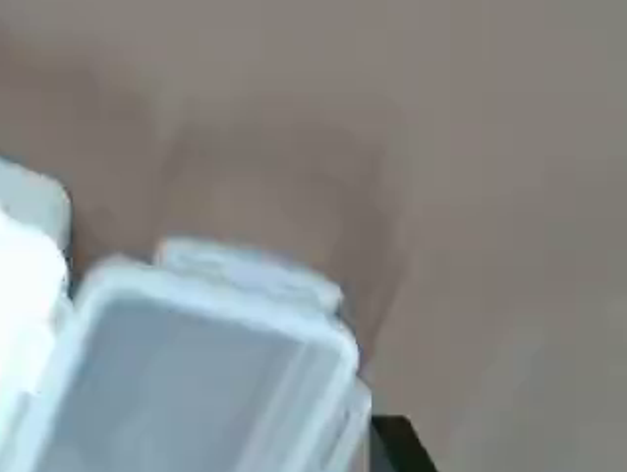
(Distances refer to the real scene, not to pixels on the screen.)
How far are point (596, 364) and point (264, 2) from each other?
12.53 inches

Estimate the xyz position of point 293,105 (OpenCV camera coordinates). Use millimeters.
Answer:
(-12, -74, 431)

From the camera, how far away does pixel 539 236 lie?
0.490 meters

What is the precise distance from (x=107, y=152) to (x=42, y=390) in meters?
0.138

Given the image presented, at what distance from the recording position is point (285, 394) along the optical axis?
1.638 ft

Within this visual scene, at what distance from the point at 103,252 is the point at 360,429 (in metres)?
0.189

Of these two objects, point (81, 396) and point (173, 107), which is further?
point (81, 396)

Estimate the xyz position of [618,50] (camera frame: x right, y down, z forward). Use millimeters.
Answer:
(173, -107, 455)

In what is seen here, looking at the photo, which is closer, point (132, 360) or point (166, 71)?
point (166, 71)

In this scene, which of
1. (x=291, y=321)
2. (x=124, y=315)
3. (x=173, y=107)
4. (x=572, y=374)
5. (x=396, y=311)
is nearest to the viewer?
(x=291, y=321)

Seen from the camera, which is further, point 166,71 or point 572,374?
point 572,374

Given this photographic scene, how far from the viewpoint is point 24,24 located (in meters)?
0.387

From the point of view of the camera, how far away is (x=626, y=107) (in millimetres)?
469

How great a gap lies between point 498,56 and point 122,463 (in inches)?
13.51

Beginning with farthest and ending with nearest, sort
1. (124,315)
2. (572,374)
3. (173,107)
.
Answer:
(572,374) → (124,315) → (173,107)

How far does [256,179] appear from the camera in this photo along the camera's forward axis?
0.444 m

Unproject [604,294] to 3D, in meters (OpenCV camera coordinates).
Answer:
(0.179, 0.035, 0.512)

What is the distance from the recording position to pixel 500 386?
524mm

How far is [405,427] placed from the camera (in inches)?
5.39

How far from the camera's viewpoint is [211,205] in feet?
1.458

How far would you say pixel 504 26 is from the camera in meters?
0.438

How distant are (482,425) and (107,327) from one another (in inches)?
10.01

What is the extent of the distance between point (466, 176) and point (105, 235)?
217 millimetres
